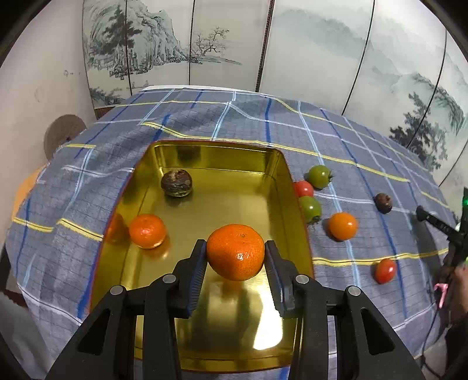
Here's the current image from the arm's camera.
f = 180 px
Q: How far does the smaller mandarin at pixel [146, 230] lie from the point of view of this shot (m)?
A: The smaller mandarin at pixel [146, 230] sits about 0.154 m away.
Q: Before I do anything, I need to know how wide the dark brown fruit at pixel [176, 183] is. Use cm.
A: It's about 3.9 cm across.
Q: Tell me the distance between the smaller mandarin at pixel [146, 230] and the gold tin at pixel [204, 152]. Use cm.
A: About 12.7 cm apart.
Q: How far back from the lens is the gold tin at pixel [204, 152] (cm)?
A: The depth is 23.1 cm.
